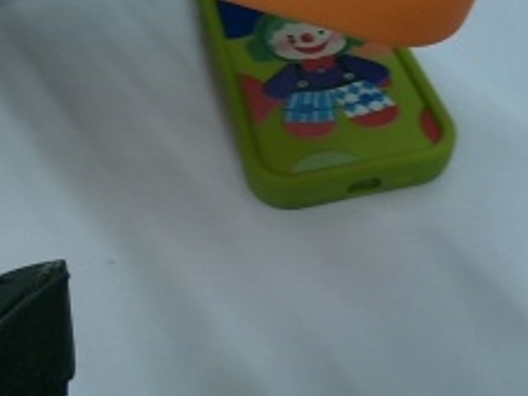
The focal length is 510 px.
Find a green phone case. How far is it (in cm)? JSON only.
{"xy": [345, 126], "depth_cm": 18.0}
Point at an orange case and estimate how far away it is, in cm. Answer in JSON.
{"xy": [397, 1], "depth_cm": 8.1}
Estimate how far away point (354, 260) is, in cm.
16.5
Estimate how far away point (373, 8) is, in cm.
8.3
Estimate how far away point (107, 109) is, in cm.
20.2
